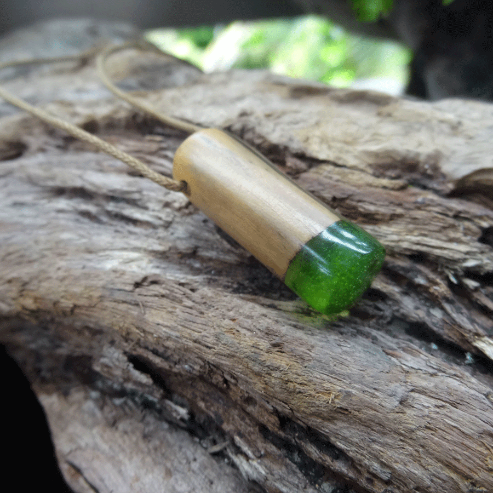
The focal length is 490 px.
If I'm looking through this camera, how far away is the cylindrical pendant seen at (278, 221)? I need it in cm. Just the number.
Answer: 7.9
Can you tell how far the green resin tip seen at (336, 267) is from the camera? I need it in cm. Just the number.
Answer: 7.6
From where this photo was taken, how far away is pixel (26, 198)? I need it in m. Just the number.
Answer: 0.104
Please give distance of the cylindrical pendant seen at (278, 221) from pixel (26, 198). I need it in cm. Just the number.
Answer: 5.7
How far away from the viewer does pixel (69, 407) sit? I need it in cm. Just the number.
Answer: 9.5
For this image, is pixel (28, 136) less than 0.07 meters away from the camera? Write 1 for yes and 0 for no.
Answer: 0
